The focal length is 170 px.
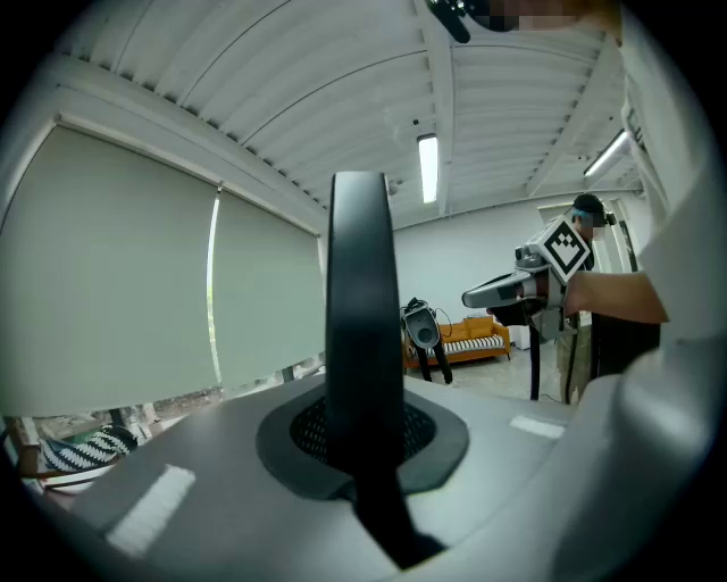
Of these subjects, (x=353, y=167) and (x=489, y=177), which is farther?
(x=489, y=177)

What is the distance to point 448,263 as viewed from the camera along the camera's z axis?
3177 mm

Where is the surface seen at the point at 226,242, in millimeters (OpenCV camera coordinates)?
(-1266, -430, 1320)

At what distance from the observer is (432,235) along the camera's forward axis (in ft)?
10.898

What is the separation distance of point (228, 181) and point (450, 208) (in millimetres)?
3617

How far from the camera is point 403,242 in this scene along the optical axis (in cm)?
350.4

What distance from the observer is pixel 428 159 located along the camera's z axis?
144.2cm

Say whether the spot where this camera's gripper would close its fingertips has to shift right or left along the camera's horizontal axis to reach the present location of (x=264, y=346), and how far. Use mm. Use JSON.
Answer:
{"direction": "left", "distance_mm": 987}

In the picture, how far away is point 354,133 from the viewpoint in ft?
4.583

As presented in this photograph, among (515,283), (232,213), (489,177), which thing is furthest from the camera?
(489,177)

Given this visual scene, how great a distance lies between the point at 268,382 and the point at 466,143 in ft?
12.341

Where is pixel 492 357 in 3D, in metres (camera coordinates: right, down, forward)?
(2.211, 1.173, 2.375)

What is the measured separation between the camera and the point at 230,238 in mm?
1359

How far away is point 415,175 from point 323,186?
1.336 m

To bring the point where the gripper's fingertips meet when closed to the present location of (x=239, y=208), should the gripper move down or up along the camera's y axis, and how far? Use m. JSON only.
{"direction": "up", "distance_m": 0.897}

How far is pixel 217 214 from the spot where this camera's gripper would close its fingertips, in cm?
191.6

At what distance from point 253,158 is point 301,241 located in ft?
4.254

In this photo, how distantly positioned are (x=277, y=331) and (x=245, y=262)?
805 mm

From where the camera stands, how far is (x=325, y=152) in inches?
62.59

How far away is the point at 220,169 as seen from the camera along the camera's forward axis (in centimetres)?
112.7

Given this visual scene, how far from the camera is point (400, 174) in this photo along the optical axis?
211.4 cm

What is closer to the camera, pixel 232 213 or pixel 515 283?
pixel 515 283

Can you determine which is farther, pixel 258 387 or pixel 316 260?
pixel 316 260

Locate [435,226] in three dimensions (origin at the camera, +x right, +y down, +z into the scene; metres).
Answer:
(1.538, -1.302, 3.307)

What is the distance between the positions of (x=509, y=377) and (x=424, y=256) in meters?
2.565

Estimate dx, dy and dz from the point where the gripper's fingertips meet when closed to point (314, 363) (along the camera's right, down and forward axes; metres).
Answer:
(-0.785, 1.148, 2.454)

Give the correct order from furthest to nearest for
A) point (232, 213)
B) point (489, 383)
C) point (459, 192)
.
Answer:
point (459, 192)
point (489, 383)
point (232, 213)
